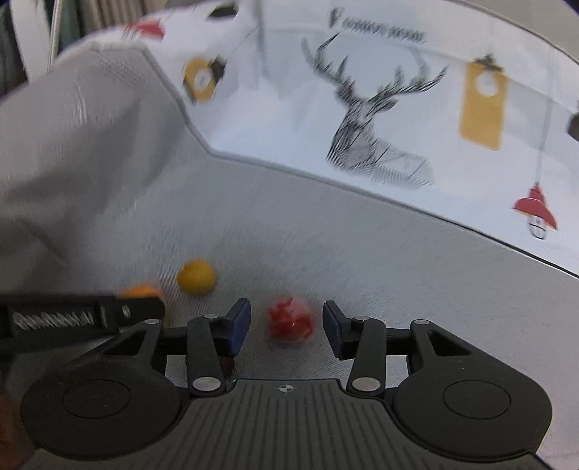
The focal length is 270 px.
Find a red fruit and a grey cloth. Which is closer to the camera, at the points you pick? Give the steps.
Red fruit: at (290, 315), depth ~ 16.5 cm
Grey cloth: at (113, 193), depth ~ 23.1 cm
Comparison: 16.5 < 23.1
Closer to the camera: red fruit
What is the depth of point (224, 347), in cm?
9.4
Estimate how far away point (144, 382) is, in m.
0.053
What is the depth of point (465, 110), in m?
0.252
